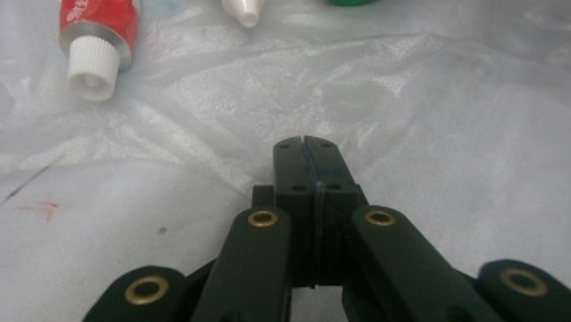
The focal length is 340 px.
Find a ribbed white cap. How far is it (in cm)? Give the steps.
Position in the image: (95, 54)
Opposite edges: (91, 100), (95, 37)
Size in pixels = sqrt((95 - 91)^2 + (100 - 37)^2) = 63 px
Physical size ≈ 2.1 cm
Depth = focal length * physical size / size in pixels = 340 * 2.1 / 63 = 11.3 cm
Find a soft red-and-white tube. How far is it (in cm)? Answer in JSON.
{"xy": [98, 21], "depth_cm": 11.3}
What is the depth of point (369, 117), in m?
0.120
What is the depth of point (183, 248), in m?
0.101
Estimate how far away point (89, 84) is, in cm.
11.4
